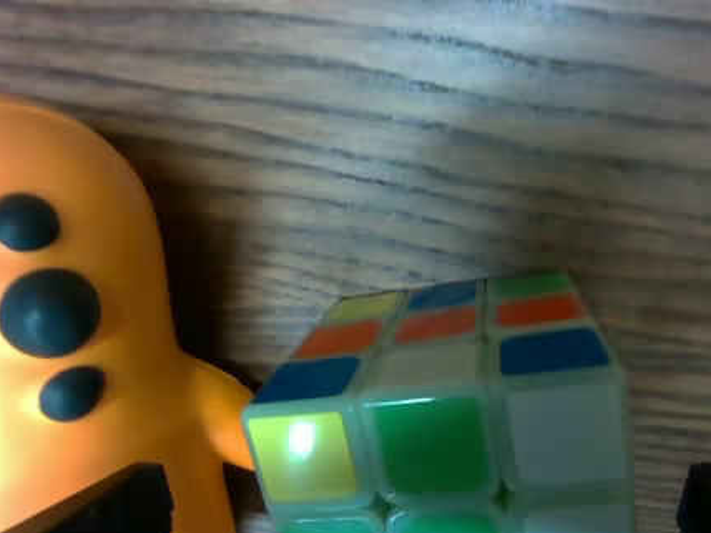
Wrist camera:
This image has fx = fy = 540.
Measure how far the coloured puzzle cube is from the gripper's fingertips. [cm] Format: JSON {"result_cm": 2.5}
